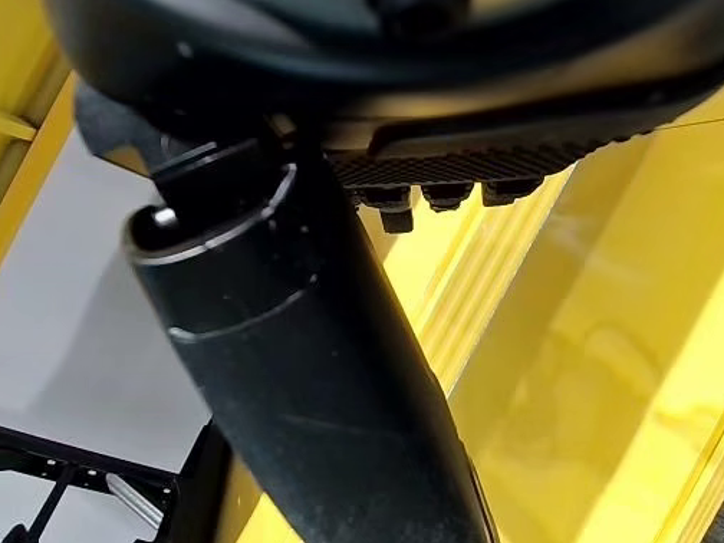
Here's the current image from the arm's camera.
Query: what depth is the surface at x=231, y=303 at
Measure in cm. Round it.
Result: 6cm
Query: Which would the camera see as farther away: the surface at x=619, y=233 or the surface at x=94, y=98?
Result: the surface at x=619, y=233
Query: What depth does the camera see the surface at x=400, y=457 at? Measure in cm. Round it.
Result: 7cm
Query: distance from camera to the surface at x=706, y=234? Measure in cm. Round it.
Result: 49cm
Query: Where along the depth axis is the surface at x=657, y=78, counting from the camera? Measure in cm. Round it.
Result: 6cm
